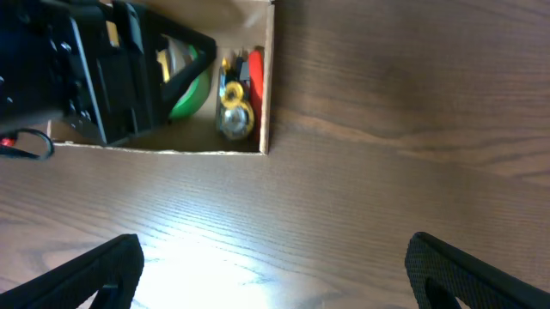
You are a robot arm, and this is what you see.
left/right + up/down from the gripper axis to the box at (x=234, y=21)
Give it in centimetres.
4.0 centimetres to the left, 7.6 centimetres up.

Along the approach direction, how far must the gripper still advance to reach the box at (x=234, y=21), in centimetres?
23.6 centimetres.

